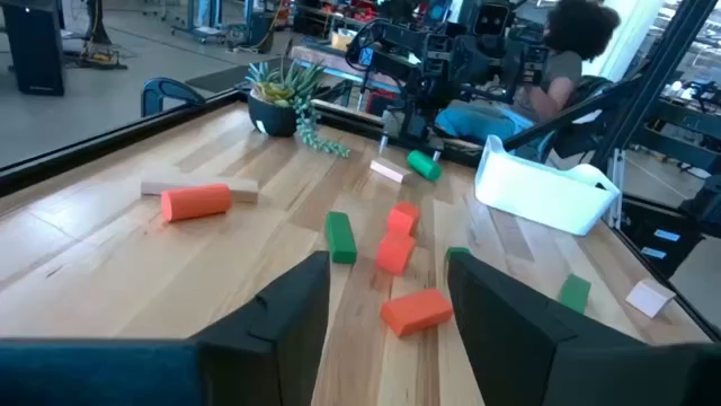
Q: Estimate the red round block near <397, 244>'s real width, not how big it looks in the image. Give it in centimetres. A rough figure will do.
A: Approximately 3 cm.
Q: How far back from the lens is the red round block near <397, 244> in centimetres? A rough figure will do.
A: Approximately 37 cm.
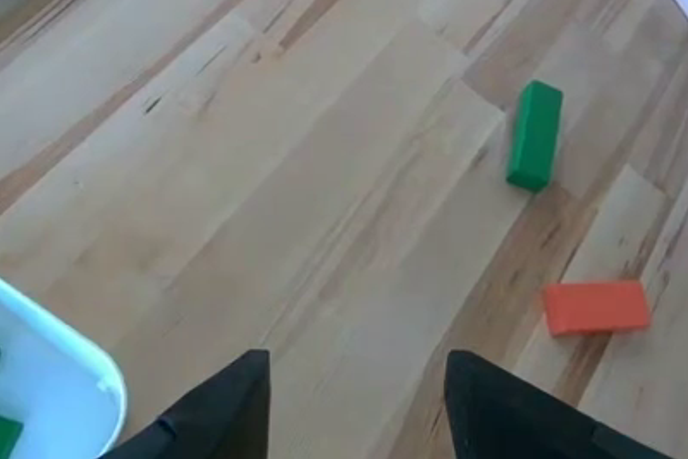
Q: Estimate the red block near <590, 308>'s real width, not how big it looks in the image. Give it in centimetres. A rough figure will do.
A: Approximately 3 cm.
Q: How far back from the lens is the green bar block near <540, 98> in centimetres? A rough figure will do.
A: Approximately 37 cm.
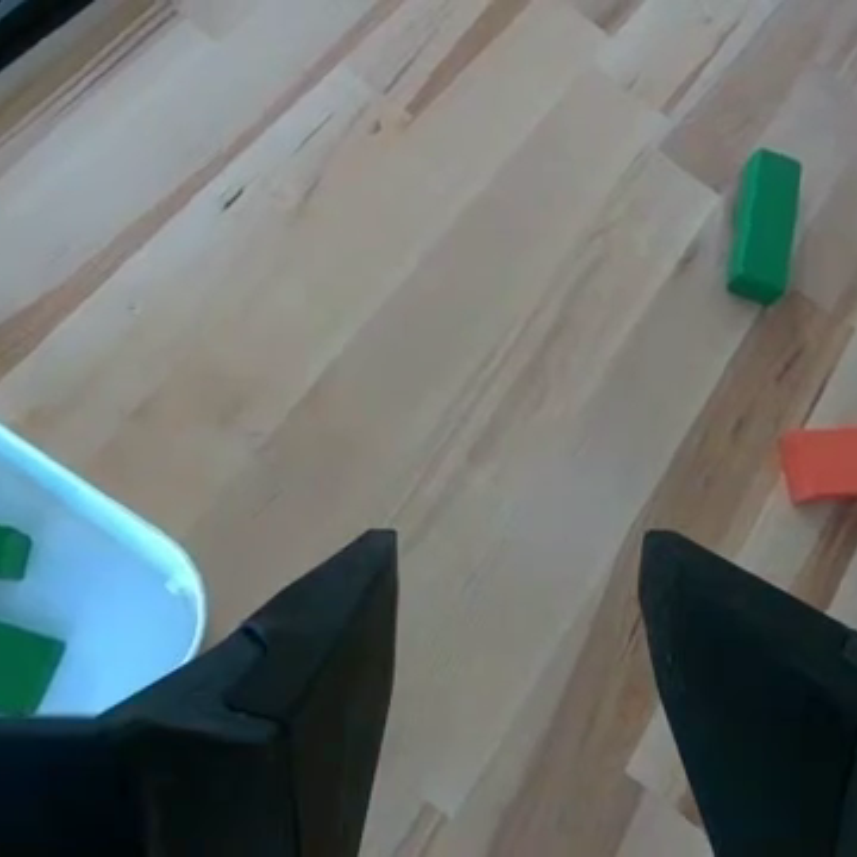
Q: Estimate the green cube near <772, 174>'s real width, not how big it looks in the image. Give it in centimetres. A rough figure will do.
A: Approximately 3 cm.
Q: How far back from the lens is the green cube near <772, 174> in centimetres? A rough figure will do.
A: Approximately 37 cm.
